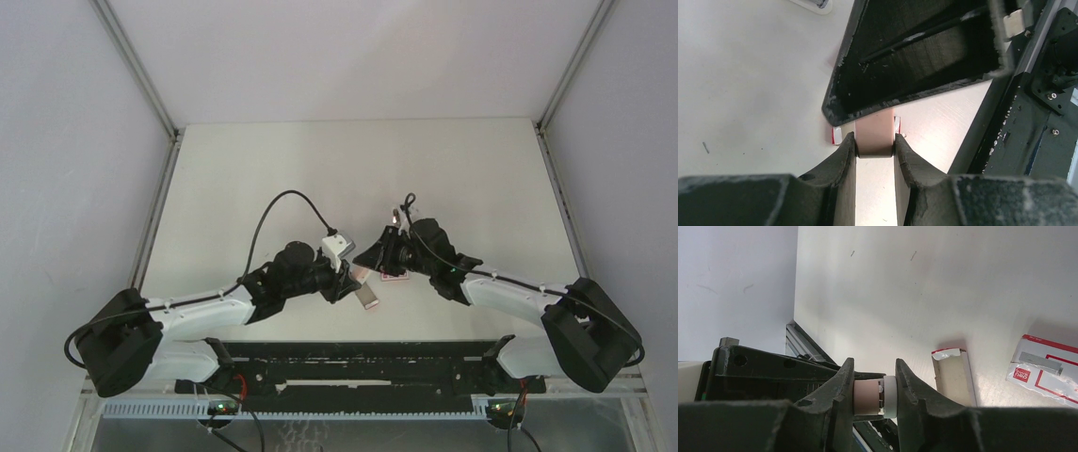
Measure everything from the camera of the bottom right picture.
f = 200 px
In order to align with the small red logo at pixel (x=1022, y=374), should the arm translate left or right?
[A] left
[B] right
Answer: [B] right
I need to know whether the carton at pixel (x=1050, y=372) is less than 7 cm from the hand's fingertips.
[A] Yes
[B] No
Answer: [B] No
